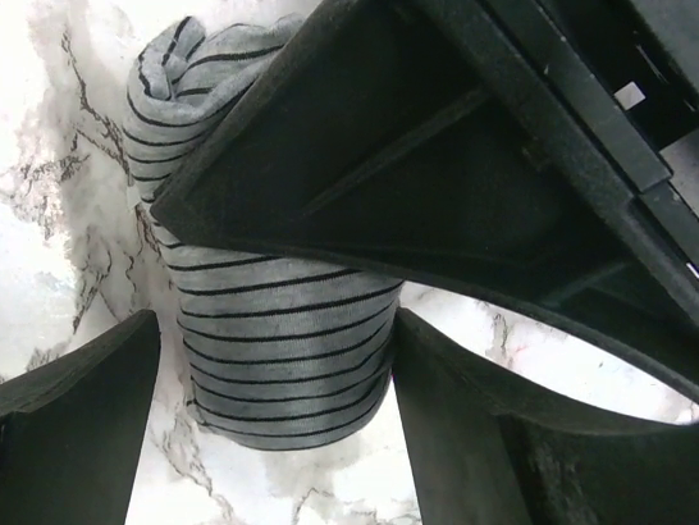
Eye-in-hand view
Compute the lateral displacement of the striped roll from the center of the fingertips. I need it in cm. The lateral move that lines the hand up with the striped roll is 0.5 centimetres right.
